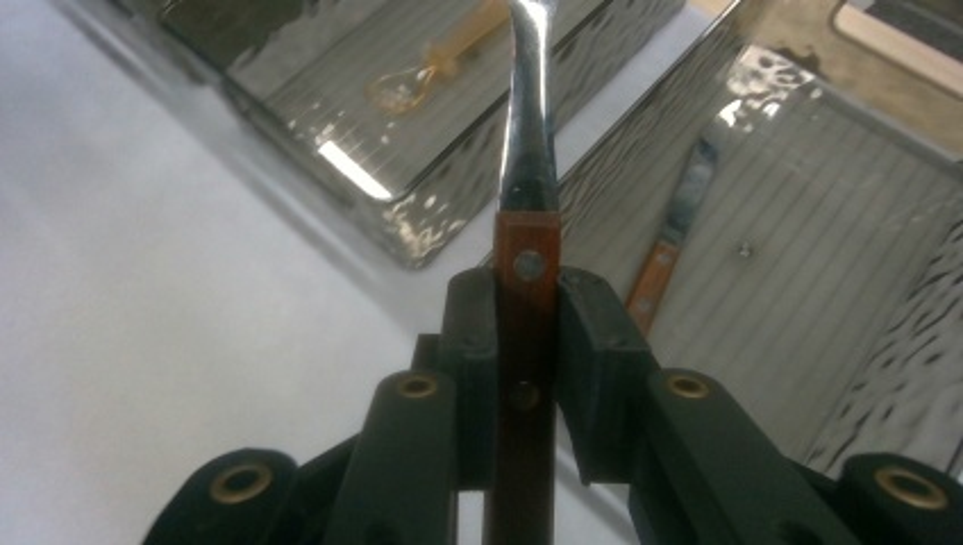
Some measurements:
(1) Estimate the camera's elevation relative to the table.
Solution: It's 23.9 centimeters up.
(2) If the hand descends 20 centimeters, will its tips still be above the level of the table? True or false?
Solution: False
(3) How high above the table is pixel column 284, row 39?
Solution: Its height is 2.5 centimeters.
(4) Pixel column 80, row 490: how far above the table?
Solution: Its height is 0.0 centimeters.
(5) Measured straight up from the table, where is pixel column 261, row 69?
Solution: Its height is 1.9 centimeters.
